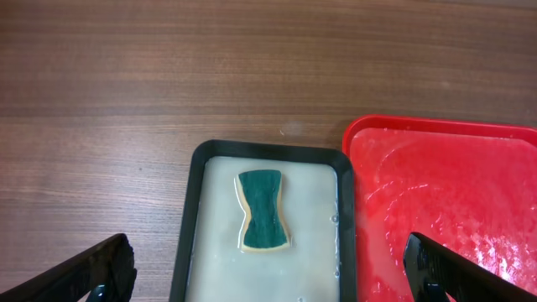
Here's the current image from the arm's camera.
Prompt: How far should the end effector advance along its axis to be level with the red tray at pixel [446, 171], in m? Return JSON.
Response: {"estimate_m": 0.240}

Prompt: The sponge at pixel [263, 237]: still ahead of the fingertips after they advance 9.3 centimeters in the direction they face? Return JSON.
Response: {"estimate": true}

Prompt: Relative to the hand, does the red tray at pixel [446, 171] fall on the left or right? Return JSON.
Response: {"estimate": "right"}

